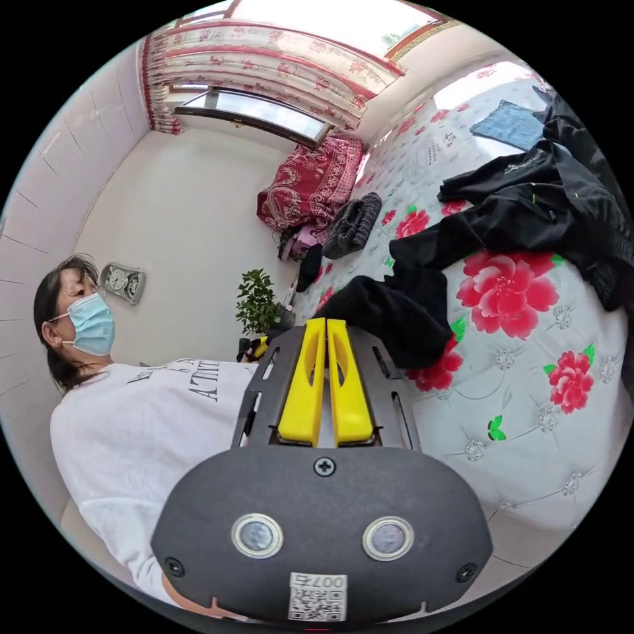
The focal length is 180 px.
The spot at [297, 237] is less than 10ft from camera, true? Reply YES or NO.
YES
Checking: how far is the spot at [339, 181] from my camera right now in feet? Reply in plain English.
The camera is separated from the spot at [339, 181] by 4.6ft.
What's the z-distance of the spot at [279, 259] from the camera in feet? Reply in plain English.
From the viewpoint of this photo, the spot at [279, 259] is 6.2ft away.
